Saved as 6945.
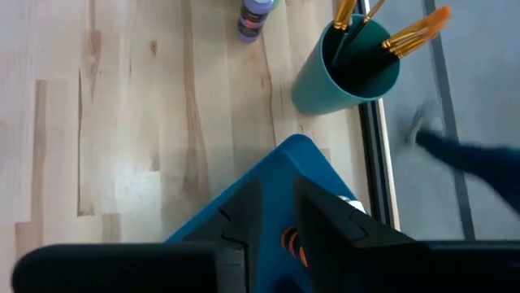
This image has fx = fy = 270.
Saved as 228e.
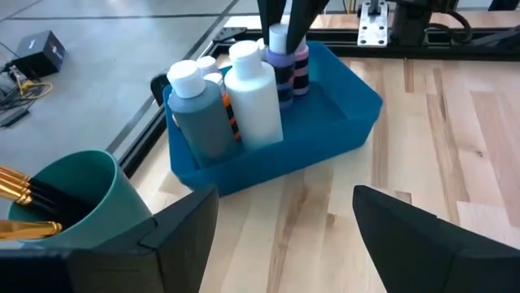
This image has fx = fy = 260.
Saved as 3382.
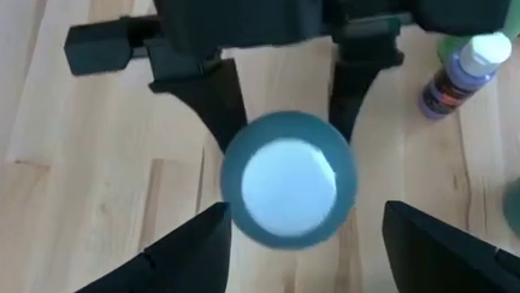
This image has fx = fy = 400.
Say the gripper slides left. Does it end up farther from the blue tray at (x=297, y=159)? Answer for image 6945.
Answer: yes
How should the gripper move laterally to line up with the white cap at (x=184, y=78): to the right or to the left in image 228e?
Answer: left
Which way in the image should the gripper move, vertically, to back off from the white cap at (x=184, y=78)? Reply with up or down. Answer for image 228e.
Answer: down
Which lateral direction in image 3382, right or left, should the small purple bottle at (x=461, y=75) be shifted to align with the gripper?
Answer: left
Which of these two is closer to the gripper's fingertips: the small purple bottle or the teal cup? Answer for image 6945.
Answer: teal cup
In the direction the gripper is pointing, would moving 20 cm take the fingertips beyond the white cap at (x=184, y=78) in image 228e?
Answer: yes
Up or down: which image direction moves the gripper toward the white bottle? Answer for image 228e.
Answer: up
